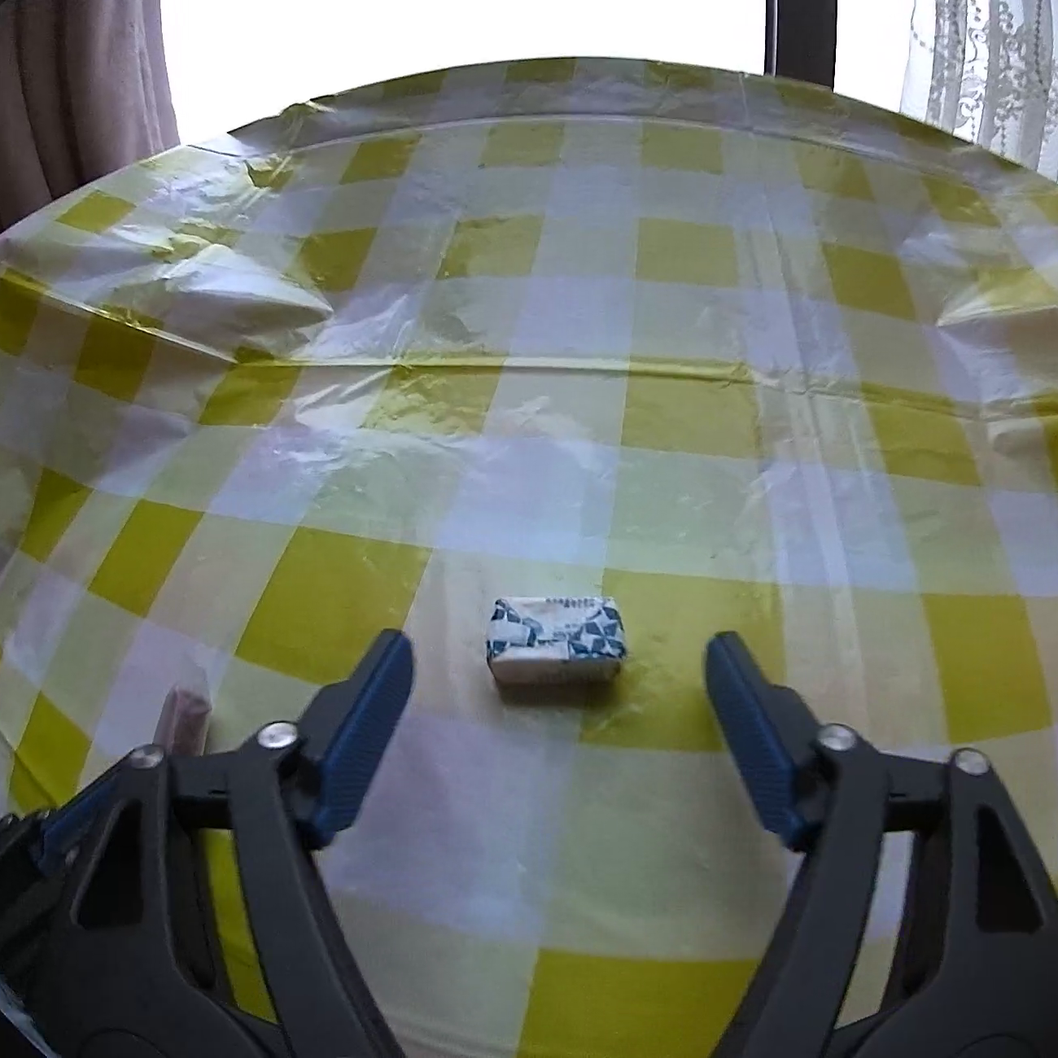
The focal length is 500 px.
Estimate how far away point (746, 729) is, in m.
0.087
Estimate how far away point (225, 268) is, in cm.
24.6
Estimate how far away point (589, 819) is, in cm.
10.3
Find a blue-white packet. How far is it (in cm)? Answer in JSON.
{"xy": [555, 644], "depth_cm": 12.0}
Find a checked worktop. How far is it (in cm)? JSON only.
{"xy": [716, 456], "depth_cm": 17.9}
